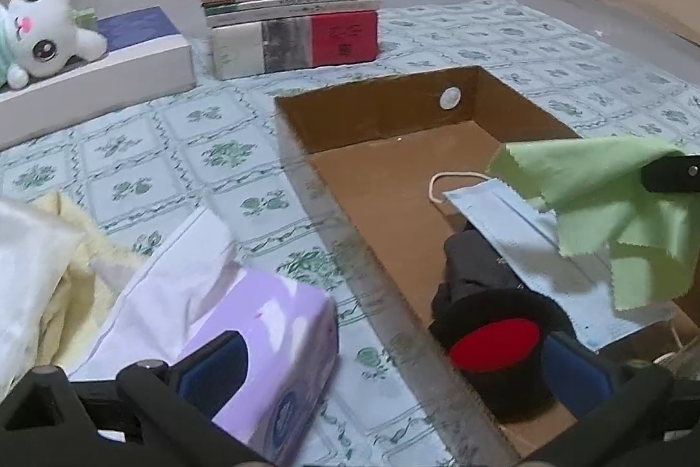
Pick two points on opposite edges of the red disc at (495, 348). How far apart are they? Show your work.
Real span ≈ 2.7 cm
Endpoints: (490, 323), (500, 370)
Span in pixels = √((500 − 490)² + (370 − 323)²) = 48 px
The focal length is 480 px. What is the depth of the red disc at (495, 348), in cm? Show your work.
Depth = focal length × real span ÷ span in pixels = 480 × 2.7 ÷ 48 = 27.0 cm
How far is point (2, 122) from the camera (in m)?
0.406
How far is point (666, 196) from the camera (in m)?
0.223
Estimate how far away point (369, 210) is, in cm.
38.1
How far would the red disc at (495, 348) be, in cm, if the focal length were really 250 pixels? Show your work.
Depth = focal length × real span ÷ span in pixels = 250 × 2.7 ÷ 48 = 14.1 cm
